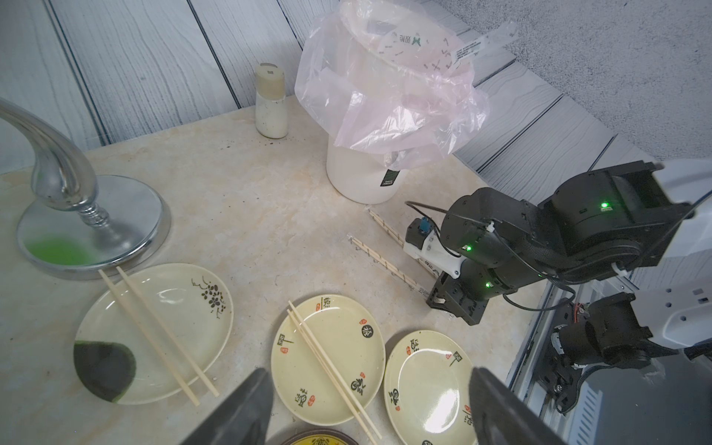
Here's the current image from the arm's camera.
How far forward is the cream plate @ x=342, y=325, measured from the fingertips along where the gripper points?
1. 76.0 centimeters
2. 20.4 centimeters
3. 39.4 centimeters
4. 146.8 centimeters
2
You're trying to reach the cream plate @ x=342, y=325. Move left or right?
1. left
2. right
1
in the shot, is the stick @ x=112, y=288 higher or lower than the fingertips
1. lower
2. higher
2
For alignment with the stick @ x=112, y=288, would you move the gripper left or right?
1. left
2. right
1
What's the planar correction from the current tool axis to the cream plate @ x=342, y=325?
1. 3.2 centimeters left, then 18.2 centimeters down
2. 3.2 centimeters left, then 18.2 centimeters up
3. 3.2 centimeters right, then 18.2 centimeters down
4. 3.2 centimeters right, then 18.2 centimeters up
1
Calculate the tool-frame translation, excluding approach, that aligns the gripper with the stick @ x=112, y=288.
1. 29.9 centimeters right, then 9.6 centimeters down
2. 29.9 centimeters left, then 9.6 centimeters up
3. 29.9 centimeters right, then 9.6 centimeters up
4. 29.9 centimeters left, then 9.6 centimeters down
4
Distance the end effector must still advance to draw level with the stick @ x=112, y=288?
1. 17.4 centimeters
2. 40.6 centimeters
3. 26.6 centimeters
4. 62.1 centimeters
1
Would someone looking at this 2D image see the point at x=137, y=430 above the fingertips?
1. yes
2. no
2
